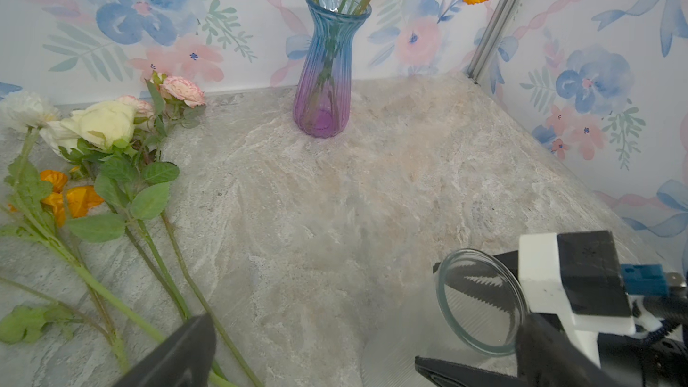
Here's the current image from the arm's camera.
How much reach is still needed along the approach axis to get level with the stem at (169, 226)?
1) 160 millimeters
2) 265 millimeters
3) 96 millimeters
2
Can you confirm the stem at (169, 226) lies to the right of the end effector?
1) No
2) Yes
1
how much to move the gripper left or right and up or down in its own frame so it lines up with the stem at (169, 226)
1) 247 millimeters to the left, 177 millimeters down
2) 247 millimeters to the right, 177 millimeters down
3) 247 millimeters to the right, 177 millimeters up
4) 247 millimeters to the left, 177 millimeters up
1
